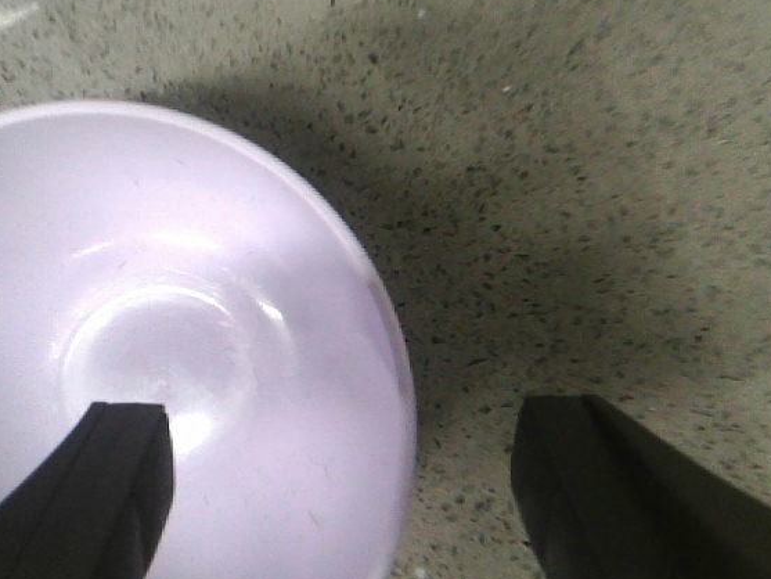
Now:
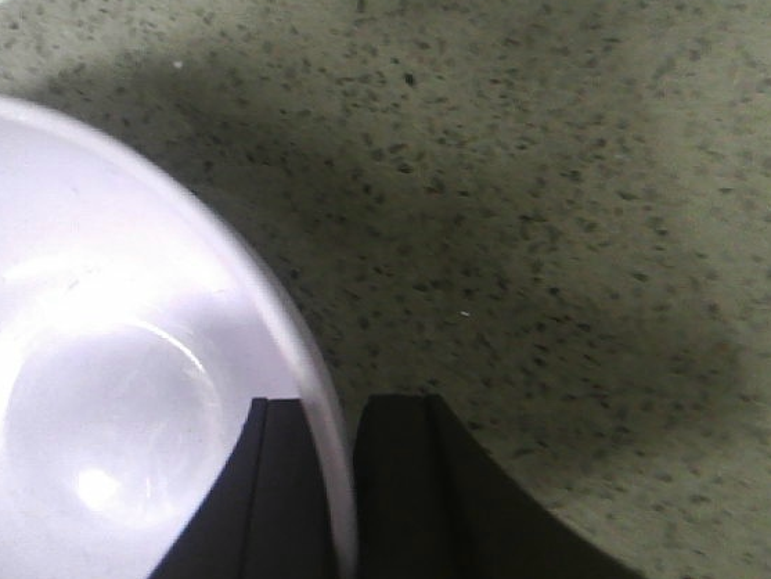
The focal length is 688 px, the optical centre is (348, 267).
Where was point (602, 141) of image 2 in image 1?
[531, 103]
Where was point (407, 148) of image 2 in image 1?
[374, 111]
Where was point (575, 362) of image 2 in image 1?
[513, 282]
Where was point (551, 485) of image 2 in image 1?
[496, 383]
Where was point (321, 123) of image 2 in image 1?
[303, 92]
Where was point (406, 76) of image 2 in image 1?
[371, 53]
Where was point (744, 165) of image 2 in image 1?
[644, 120]
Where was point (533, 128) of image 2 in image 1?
[475, 93]
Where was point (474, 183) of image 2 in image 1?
[428, 138]
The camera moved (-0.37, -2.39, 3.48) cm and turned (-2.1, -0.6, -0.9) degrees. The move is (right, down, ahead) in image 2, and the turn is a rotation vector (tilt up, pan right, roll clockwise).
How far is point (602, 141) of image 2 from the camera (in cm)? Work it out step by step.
Same point in image 1: (531, 103)
Lens distortion: small
Without the rotation = (531, 103) rotated by (2.1, 0.6, 0.9) degrees = (543, 79)
Shift in y = 79 - 141 = -62 px
Pixels from centre = 79 - 267 = -188 px
Depth = (focal length * move down - pixels from centre * move ahead) / shift = (688 * (-2.39) - (-188) * 3.48) / (-62) = (-1644.32 - (-654.24)) / (-62) = -990.08 / (-62) = 16.0 cm
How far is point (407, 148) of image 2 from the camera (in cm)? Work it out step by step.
Same point in image 1: (374, 111)
Lens distortion: small
Without the rotation = (374, 111) rotated by (2.1, 0.6, 0.9) degrees = (384, 85)
Shift in y = 85 - 148 = -63 px
Pixels from centre = 85 - 267 = -182 px
Depth = (focal length * move down - pixels from centre * move ahead) / shift = (688 * (-2.39) - (-182) * 3.48) / (-63) = (-1644.32 - (-633.36)) / (-63) = -1010.96 / (-63) = 16.0 cm
